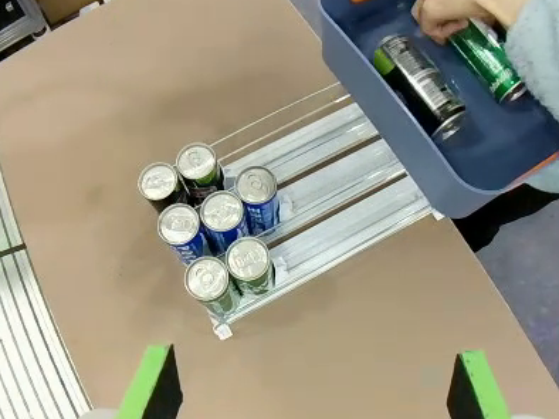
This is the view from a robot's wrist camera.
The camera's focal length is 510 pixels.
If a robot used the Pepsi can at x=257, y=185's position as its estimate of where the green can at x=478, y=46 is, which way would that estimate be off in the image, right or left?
left
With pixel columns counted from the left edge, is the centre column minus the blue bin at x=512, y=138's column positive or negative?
negative
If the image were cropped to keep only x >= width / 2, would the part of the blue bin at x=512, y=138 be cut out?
no
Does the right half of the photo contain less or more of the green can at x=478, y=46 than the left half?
more
